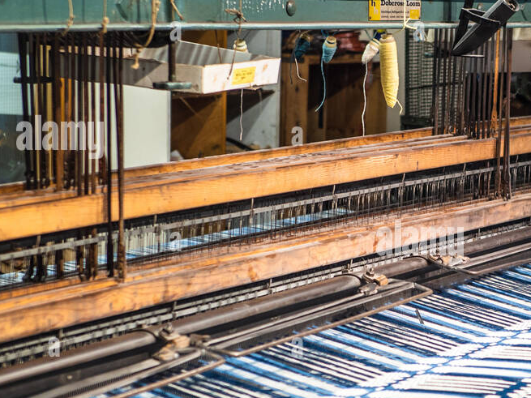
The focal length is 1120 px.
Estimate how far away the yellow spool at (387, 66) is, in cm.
260.0
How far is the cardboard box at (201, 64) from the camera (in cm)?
213.1
